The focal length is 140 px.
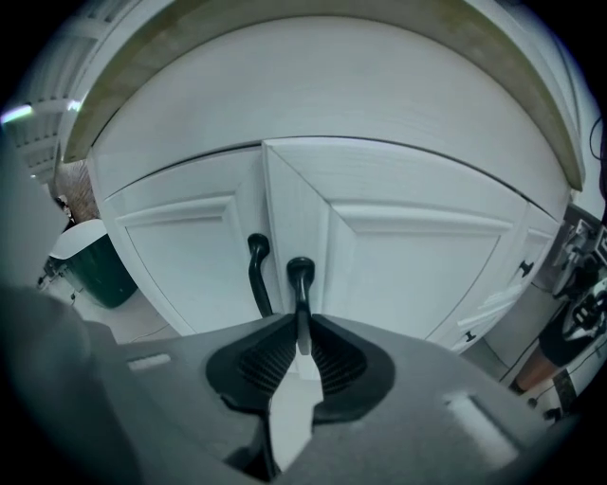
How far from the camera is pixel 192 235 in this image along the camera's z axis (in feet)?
0.37

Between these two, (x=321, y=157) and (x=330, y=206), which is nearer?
(x=321, y=157)

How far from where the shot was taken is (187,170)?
0.08m

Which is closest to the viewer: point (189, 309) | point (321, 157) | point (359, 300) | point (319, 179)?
point (321, 157)

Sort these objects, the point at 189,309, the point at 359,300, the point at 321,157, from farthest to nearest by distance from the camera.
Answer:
the point at 189,309, the point at 359,300, the point at 321,157

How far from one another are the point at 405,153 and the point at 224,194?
12.4 cm

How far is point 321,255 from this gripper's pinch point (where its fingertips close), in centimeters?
4.7

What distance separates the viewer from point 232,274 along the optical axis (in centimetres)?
13.5

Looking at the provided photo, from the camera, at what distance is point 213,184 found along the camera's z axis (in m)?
0.09

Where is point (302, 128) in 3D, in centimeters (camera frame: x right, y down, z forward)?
(-0.2, -6.3, 6.8)

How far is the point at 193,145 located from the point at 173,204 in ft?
0.19

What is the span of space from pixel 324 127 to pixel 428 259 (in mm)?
153

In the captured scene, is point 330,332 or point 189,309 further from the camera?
point 189,309

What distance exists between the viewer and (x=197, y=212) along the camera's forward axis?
10.1 centimetres

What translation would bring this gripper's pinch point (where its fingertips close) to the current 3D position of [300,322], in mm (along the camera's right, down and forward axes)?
(3, 7, -8)

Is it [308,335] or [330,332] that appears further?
[308,335]

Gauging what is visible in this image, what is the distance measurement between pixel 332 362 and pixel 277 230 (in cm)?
9.8

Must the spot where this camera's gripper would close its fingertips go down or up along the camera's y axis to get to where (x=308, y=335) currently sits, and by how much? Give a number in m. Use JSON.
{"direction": "down", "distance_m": 0.019}

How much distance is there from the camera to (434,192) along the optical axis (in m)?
0.10

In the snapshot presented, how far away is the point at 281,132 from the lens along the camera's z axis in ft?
0.23

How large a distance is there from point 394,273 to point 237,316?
0.680 feet

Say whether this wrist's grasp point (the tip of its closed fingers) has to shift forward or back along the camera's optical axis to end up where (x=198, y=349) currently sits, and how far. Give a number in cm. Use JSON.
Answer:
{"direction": "back", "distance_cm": 5.9}

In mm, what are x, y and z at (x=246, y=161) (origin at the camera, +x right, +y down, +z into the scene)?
(-38, -51, 81)

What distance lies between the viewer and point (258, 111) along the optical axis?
63 mm

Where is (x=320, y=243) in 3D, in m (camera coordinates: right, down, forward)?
(0.011, 0.002, 0.111)

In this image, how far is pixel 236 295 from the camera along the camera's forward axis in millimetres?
153

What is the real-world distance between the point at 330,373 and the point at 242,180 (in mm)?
141
